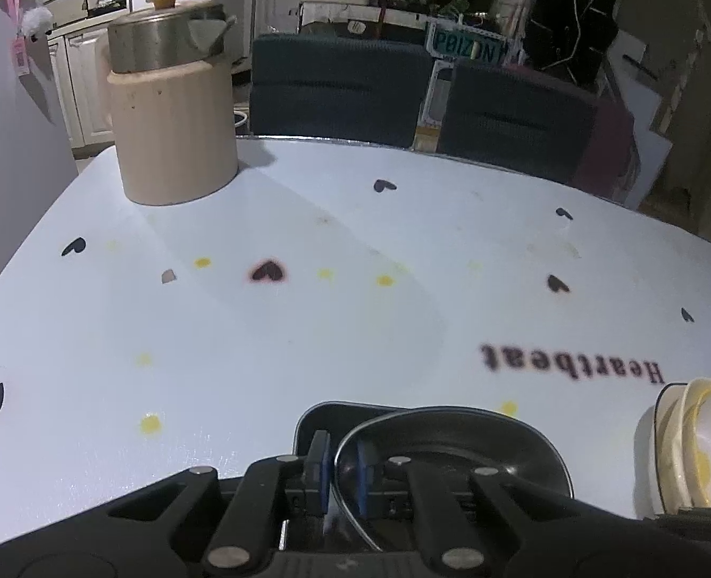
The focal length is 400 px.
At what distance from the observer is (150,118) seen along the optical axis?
0.326 metres

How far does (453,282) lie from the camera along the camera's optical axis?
358mm

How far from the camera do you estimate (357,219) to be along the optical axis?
0.409m

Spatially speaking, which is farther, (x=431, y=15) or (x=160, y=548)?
(x=431, y=15)

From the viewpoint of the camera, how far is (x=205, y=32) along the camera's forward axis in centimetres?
29.4

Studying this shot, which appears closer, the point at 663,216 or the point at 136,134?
the point at 136,134

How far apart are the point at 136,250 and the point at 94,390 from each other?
6.11 inches

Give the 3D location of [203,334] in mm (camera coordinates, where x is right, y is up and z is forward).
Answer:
(-115, -32, 283)

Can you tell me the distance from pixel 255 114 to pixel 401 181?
21.10 inches

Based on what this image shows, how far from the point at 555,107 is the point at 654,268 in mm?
504

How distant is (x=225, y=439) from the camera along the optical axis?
0.228 meters

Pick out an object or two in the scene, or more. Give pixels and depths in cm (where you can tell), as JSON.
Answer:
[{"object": "beige canister", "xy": [172, 121], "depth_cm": 33.8}, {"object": "counter", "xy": [294, 334], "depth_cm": 29.4}, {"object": "steel bowl", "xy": [432, 440]}, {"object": "dark rounded-square dish", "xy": [326, 419]}, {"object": "ceramic bowls", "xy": [709, 451]}]

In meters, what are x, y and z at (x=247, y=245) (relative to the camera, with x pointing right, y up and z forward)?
(-0.101, 0.043, 0.362)

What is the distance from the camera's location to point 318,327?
0.989 feet

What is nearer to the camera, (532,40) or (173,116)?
(173,116)

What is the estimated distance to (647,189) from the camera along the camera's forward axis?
1.955m

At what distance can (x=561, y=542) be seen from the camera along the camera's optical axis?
54 mm

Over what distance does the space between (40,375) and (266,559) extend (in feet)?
0.972
